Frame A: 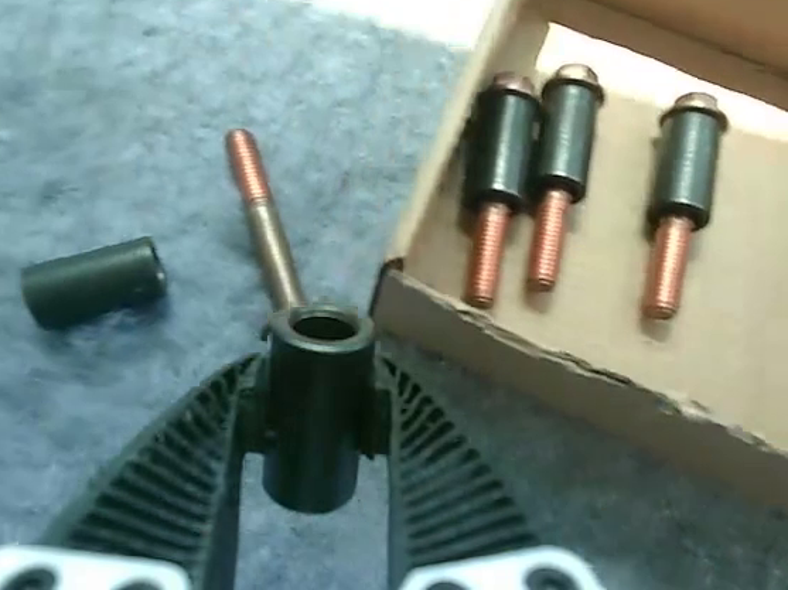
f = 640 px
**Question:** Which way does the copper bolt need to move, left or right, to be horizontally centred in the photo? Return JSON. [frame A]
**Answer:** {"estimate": "left"}

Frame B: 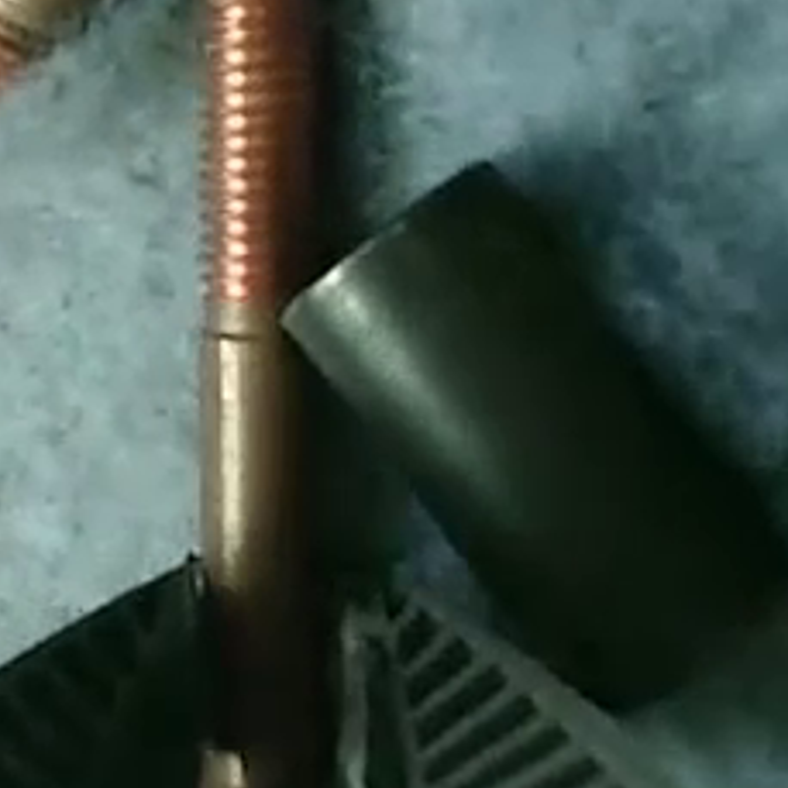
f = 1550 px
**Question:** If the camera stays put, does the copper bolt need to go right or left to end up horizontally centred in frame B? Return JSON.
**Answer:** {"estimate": "right"}

